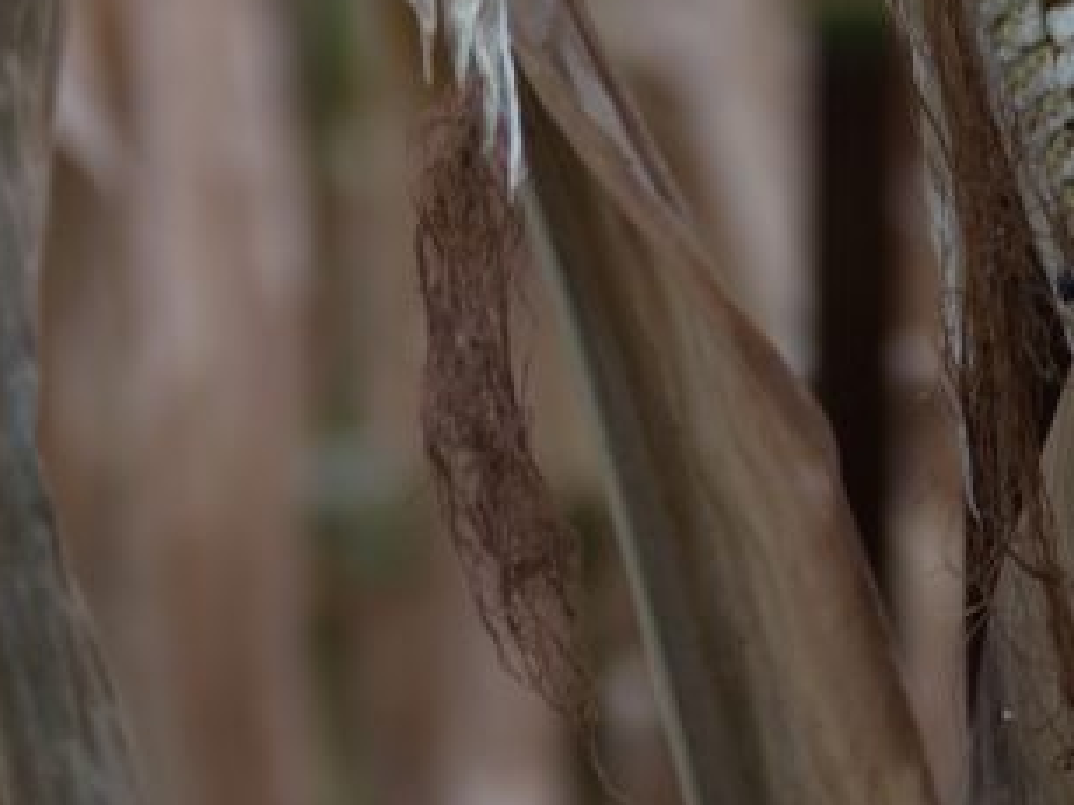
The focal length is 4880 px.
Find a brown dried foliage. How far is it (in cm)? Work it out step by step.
Position in the image: (491, 407)
Opposite edges: (442, 99), (547, 701)
Apparent size = √((547 − 442)² + (701 − 99)²) = 611 px
Physical size ≈ 9.1 cm
Distance = focal length × physical size / apparent size = 4880 × 9.1 / 611 = 72.7 cm
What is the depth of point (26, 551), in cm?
80.9
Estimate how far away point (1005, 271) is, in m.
0.692
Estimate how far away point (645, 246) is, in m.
0.745
